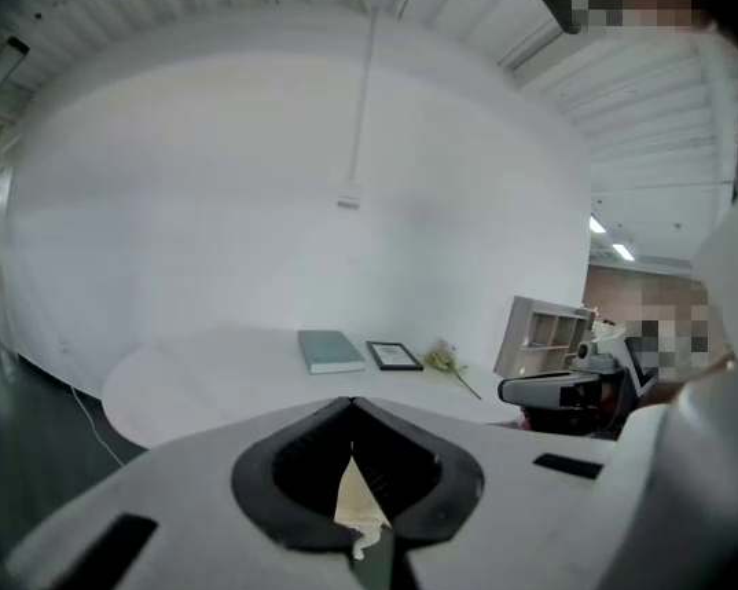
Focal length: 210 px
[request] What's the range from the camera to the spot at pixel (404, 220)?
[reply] Roughly 88.6 centimetres.
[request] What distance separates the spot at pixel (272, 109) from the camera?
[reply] Roughly 66.8 centimetres.
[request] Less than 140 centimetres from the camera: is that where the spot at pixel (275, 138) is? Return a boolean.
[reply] True
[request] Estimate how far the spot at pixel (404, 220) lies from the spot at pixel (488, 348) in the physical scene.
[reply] Roughly 88.8 centimetres.
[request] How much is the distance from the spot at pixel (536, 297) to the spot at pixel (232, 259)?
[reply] Roughly 173.3 centimetres.
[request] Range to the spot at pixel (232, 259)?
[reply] Roughly 73.9 centimetres.
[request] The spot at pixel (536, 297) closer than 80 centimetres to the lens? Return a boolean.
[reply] False
